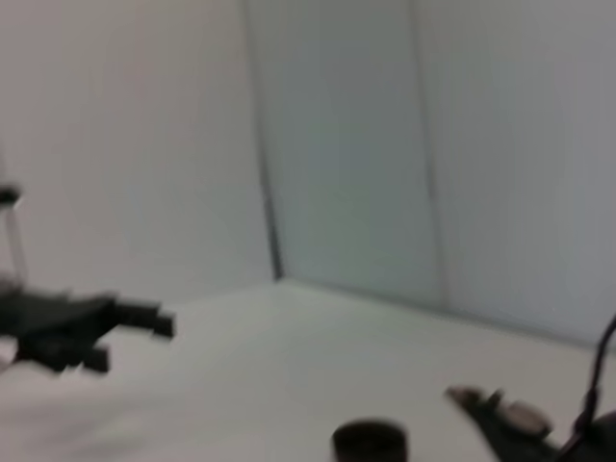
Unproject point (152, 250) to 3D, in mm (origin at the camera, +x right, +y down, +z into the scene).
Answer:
(-251, 28, 906)

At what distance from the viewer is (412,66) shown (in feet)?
2.371

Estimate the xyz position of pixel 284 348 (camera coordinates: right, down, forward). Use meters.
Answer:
(-0.032, 0.125, 0.624)

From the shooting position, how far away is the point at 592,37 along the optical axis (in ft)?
1.770

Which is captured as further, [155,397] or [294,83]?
[294,83]

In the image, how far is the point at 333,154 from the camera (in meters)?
0.892

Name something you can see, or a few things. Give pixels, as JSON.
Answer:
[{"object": "teacup", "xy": [371, 442]}]

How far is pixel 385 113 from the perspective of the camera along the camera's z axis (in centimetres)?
78.0

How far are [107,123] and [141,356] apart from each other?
0.368 m

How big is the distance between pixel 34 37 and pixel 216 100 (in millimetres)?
268

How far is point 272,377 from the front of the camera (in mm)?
553

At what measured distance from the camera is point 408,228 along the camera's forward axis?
0.799 metres

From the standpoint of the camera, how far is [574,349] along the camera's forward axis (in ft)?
1.851

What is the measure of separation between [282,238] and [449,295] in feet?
1.202

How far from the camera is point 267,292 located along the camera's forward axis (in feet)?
2.857

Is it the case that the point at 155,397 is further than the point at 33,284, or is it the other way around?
the point at 33,284

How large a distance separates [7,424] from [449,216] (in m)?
0.524
